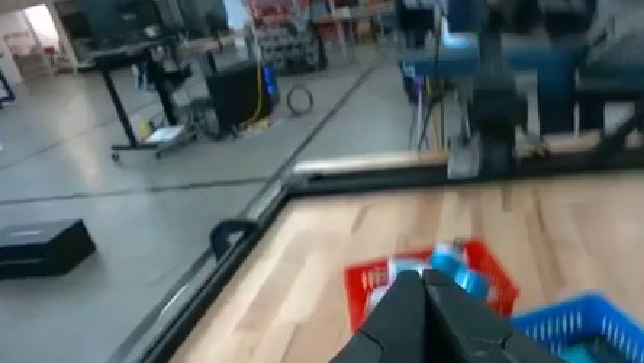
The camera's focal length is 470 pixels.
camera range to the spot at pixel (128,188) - 3.748 m
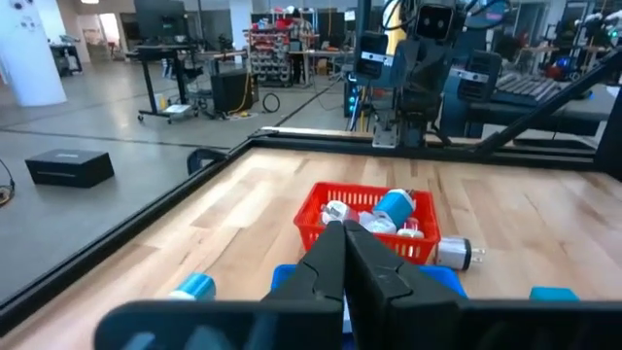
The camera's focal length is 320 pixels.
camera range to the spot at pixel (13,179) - 2.576 m
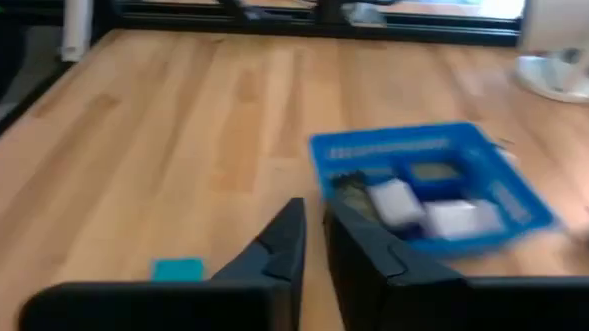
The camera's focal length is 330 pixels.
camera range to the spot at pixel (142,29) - 0.524 m
